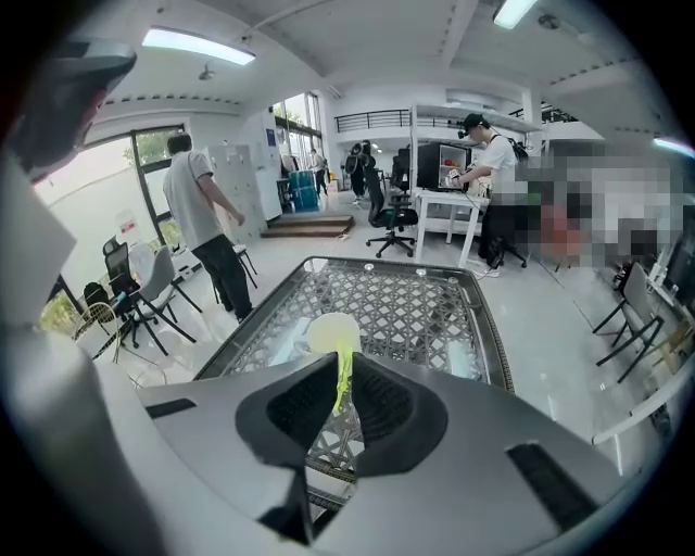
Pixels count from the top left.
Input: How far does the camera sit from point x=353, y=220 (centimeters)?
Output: 295.5 cm
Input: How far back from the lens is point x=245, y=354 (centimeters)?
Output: 33.4 cm
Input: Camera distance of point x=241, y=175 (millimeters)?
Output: 2369 mm
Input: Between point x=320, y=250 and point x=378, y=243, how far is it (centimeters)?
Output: 80.4 cm
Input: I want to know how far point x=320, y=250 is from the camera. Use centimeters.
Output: 224.4 cm
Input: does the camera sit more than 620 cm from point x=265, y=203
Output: Nope
